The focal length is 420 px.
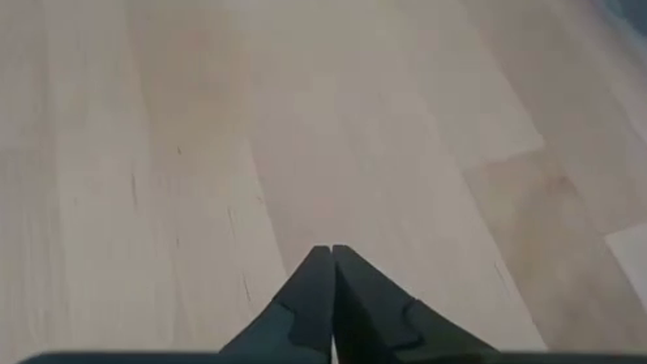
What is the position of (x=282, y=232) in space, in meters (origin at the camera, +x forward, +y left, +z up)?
(0.193, 0.019, -0.023)

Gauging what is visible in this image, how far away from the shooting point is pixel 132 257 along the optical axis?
0.602ft

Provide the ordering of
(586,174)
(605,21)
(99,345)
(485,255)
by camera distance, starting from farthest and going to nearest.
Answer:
(605,21) > (586,174) > (485,255) > (99,345)

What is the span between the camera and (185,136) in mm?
213

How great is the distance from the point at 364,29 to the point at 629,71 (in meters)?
0.147

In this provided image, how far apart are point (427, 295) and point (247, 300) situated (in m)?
0.078

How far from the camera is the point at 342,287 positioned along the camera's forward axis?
8.4 centimetres

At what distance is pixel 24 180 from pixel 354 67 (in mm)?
180

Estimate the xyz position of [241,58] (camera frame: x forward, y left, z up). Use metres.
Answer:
(0.238, 0.046, 0.069)

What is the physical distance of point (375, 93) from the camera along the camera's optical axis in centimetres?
23.1

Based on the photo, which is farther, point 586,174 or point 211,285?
point 586,174

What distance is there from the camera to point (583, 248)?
199 mm

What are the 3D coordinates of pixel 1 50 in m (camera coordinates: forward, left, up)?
(0.232, 0.184, 0.076)

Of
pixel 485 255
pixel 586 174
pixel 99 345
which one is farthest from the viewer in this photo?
pixel 586 174

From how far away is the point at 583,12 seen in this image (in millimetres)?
266

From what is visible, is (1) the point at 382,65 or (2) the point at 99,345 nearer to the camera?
(2) the point at 99,345

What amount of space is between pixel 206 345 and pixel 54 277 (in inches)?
2.99

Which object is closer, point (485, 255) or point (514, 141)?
point (485, 255)

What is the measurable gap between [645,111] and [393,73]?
13.2cm

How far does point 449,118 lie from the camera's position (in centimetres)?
22.7

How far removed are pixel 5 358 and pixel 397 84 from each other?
22.4 cm

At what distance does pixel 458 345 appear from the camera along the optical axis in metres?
0.061

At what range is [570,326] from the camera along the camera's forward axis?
183 millimetres
